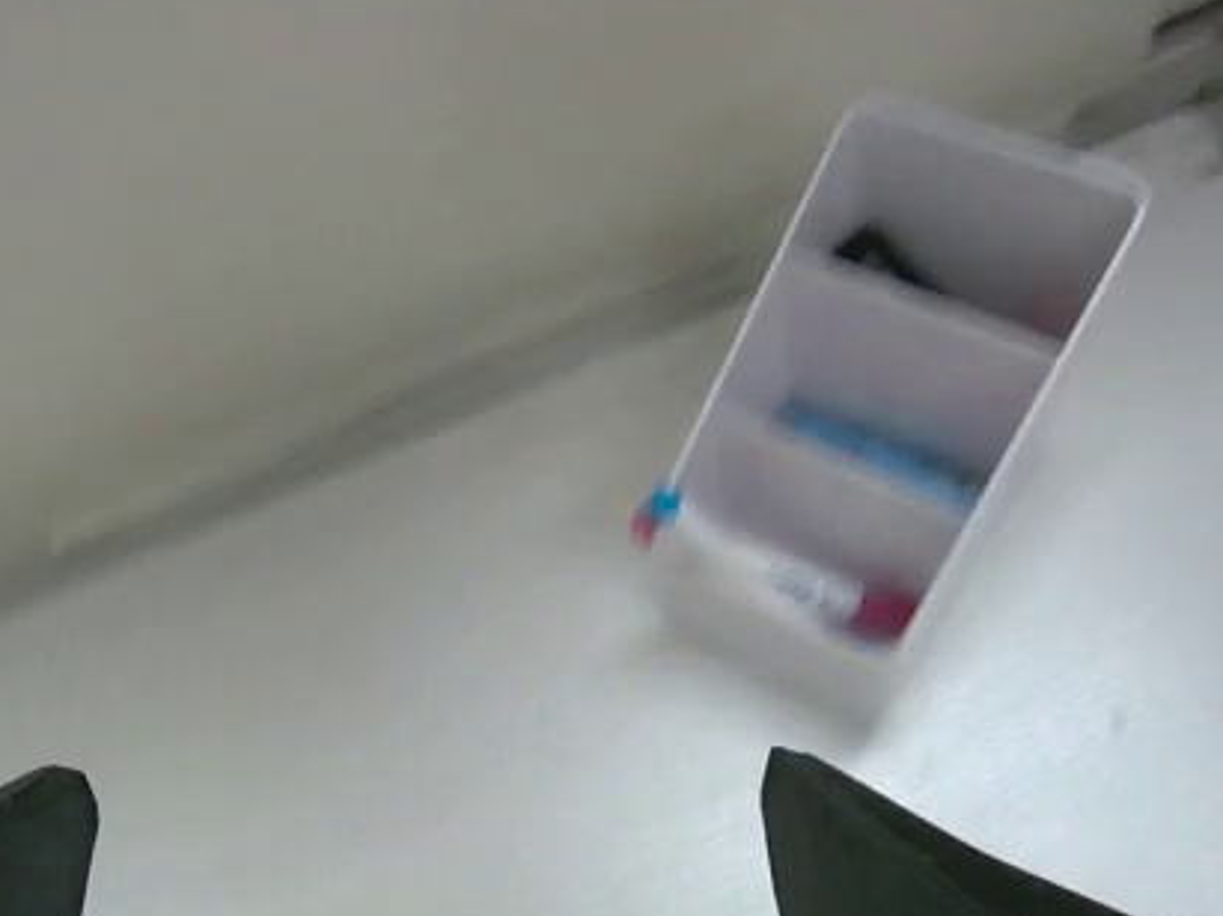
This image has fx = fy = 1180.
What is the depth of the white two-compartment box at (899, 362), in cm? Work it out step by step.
Real span ≈ 19.4 cm
Edges: (757, 660), (1009, 135)
Apparent span = sqrt((1009 - 757)^2 + (660 - 135)^2) = 582 px
Distance = focal length * real span / apparent span = 1180 * 19.4 / 582 = 39.3 cm
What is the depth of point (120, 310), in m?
0.450
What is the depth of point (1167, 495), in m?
0.443
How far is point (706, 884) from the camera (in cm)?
42.7
